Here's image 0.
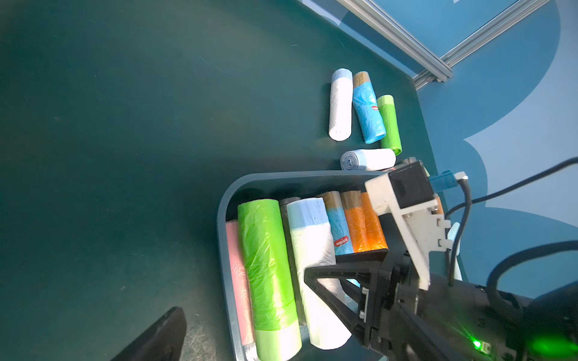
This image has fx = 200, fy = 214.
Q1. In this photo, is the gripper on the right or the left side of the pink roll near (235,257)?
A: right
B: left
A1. A

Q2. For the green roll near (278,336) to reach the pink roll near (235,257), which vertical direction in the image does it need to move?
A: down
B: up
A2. B

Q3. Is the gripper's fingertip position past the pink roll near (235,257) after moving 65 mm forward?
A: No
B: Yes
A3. A

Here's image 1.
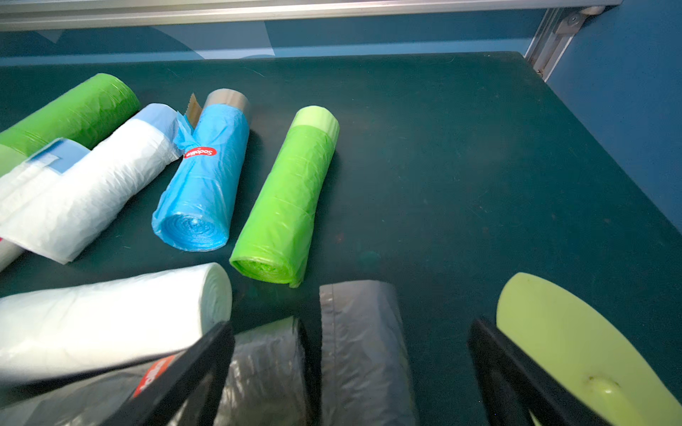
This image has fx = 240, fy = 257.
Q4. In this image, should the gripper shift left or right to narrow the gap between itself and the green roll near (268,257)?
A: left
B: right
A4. A

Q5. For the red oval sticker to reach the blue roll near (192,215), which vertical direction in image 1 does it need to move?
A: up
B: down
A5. B

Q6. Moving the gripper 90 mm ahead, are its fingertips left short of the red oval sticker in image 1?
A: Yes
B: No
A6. A

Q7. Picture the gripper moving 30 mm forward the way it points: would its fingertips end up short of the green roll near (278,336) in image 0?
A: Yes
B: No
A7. A

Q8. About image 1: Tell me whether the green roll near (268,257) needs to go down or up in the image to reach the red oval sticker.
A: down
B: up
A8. B

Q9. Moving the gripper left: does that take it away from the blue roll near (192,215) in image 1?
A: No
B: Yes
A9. A

